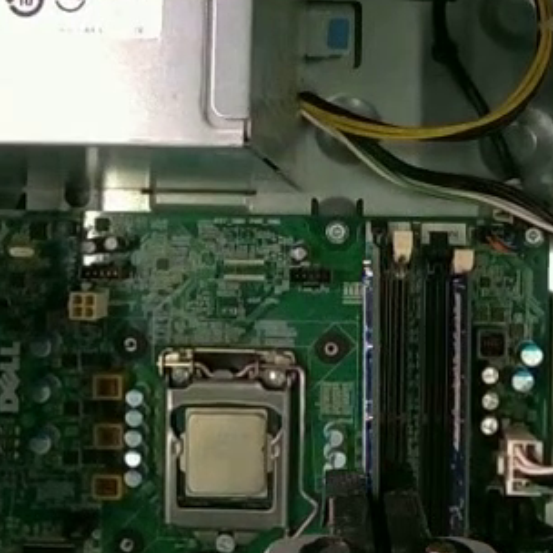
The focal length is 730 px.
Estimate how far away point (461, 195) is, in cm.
26.7
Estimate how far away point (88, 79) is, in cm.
12.9
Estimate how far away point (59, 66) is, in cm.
12.9
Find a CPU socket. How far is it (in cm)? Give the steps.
Position in the image: (230, 395)
Opposite edges: (227, 350), (227, 530)
Apparent size = 530 - 350 = 180 px
True size ≈ 6.5 cm
Distance from the camera = focal length * true size / apparent size = 730 * 6.5 / 180 = 26.4 cm
